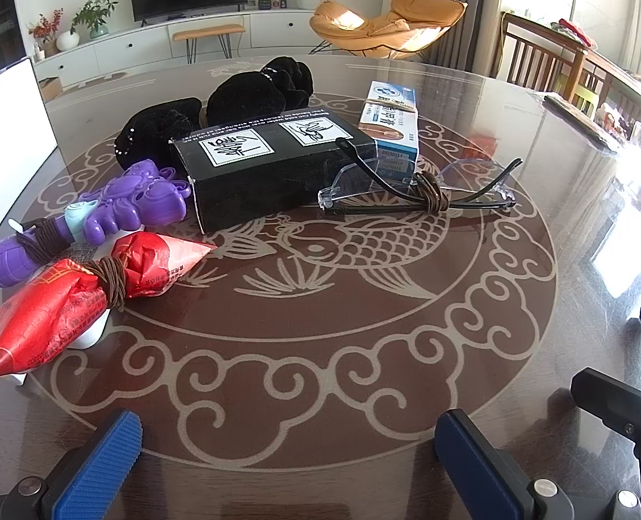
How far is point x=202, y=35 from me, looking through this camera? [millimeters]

About 1920 mm from the camera.

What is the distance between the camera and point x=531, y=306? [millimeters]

About 152 mm.

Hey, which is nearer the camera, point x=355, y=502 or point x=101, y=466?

Pretty sure it's point x=101, y=466.

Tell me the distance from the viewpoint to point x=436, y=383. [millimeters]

The depth is 121 mm.

